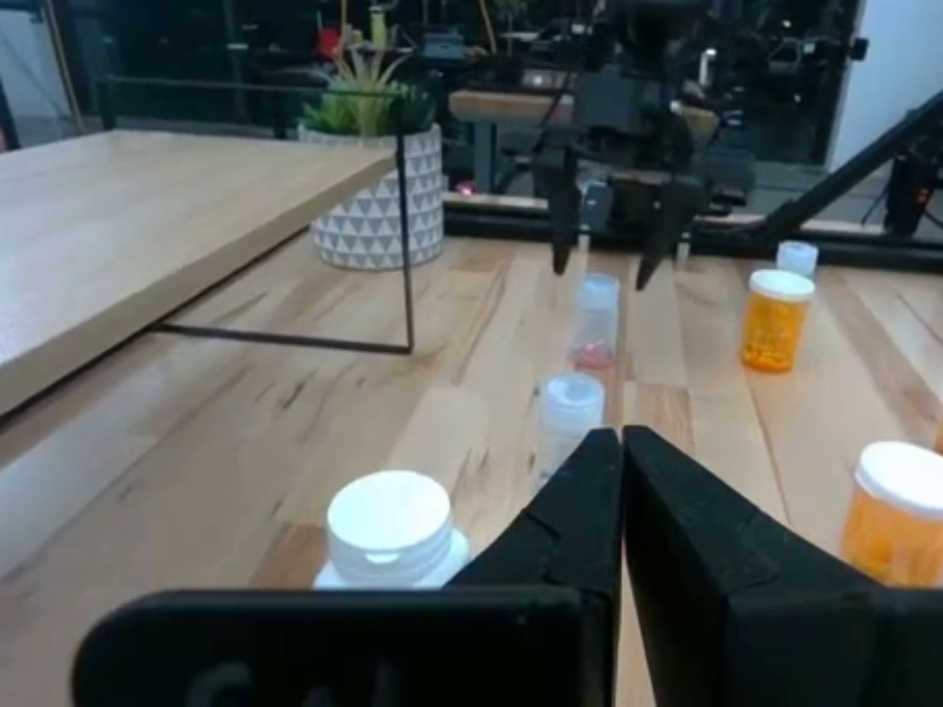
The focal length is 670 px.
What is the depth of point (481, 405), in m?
0.437
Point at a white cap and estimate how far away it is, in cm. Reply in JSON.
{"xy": [910, 477], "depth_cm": 27.2}
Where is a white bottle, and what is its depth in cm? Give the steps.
Pixel: (398, 548)
Opposite edges: (328, 529), (454, 529)
Size in pixels = 454 - 328 = 126 px
Physical size ≈ 3.9 cm
Distance = focal length · physical size / size in pixels = 670 · 3.9 / 126 = 20.7 cm
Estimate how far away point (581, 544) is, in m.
0.067
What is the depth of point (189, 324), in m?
0.521
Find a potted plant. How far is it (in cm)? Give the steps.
Pixel: (349, 119)
Opposite edges: (359, 54), (386, 268)
Size in pixels = √((386 - 359)² + (268 - 54)²) = 216 px
Physical size ≈ 19.0 cm
Distance = focal length · physical size / size in pixels = 670 · 19.0 / 216 = 58.9 cm
